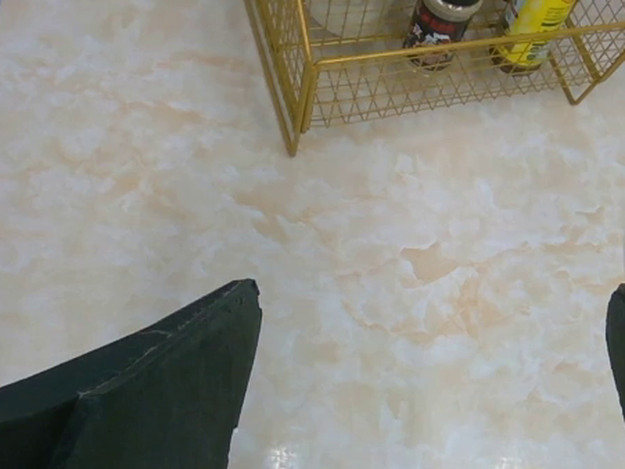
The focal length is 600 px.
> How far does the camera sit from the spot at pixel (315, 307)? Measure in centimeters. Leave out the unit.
40.7
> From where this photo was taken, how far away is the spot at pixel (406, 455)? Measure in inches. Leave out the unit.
14.9
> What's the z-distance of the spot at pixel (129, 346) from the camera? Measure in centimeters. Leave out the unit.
11.0
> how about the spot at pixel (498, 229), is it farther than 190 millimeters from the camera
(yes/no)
yes
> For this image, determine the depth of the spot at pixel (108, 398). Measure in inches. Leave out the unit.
3.5
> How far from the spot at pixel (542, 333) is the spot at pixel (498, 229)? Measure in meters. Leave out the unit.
0.084
